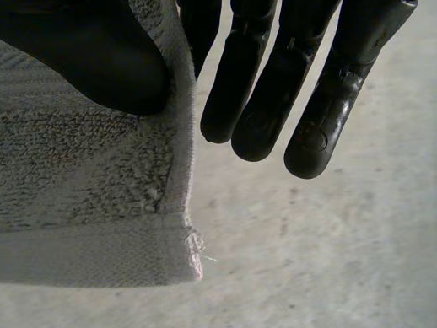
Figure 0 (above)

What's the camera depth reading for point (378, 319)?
Somewhere near 0.85 meters.
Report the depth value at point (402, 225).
Depth: 0.87 meters.
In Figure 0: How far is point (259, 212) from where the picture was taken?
Estimated at 0.66 meters.
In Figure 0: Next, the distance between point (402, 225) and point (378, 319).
About 0.25 meters, straight-line.
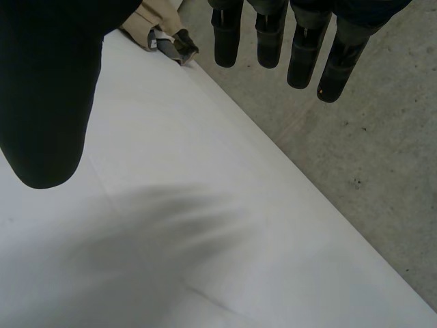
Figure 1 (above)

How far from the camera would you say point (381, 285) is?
That's 0.43 meters.
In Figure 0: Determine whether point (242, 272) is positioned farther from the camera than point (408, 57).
Nope.
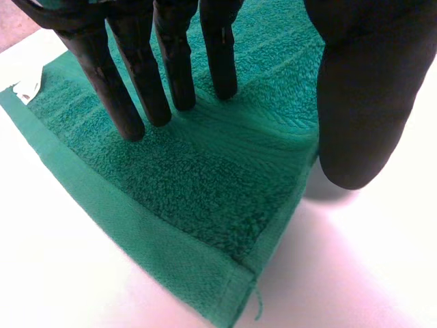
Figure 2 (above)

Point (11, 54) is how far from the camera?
Roughly 0.50 meters from the viewpoint.
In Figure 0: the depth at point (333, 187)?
The depth is 0.75 meters.
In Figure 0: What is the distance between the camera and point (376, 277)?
0.84 meters from the camera.
